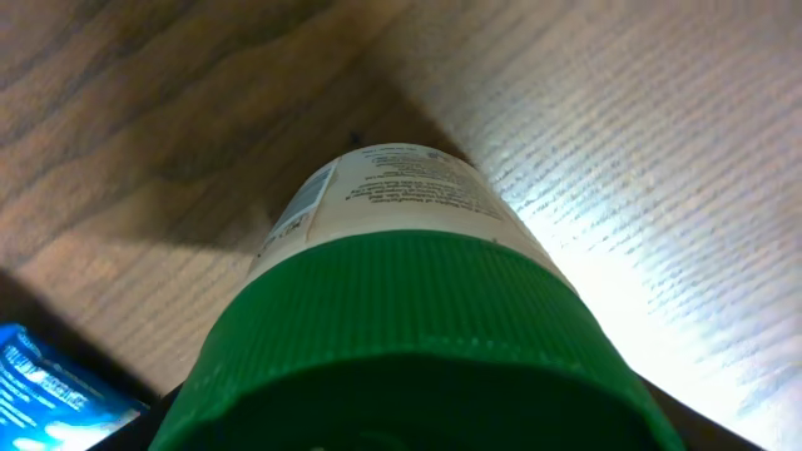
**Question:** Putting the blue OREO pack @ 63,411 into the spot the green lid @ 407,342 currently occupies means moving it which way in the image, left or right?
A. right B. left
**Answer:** A

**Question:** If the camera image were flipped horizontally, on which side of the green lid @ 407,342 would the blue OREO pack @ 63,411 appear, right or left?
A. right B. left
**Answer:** A

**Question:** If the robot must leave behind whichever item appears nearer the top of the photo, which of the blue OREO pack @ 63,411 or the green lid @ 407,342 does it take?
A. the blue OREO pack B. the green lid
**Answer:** A

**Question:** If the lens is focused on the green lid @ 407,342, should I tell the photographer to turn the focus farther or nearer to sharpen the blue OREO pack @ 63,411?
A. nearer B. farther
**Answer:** B

